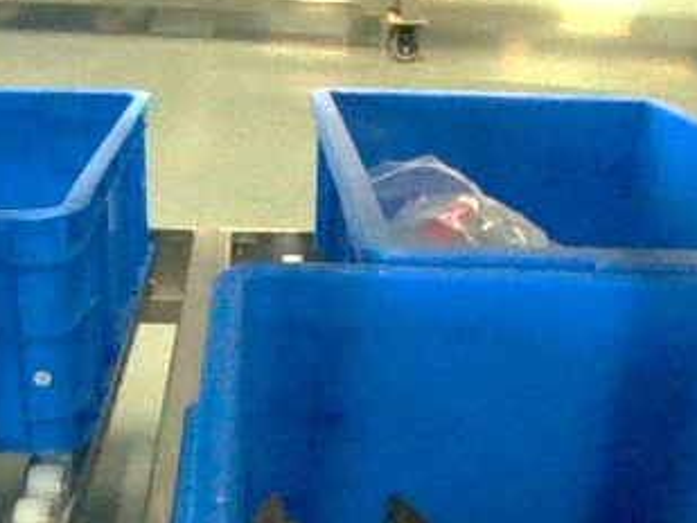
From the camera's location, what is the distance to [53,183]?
3.003 ft

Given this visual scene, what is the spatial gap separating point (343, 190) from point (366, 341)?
165mm

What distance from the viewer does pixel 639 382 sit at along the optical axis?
0.501 metres

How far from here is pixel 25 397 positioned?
1.818 feet

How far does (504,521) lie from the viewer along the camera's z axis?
1.720 feet

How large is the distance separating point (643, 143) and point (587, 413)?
518 mm

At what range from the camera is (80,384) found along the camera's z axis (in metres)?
0.577

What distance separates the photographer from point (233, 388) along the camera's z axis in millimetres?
347

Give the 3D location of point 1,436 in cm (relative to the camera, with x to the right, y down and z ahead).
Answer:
(-22.4, 11.2, 56.2)

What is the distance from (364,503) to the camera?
0.508 metres

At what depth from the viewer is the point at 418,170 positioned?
2.525 feet

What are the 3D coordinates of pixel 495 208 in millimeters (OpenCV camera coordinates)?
(114, -41, 740)

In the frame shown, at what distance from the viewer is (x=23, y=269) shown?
0.520 metres

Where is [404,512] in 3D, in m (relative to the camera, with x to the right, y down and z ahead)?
(0.006, 0.026, 0.093)
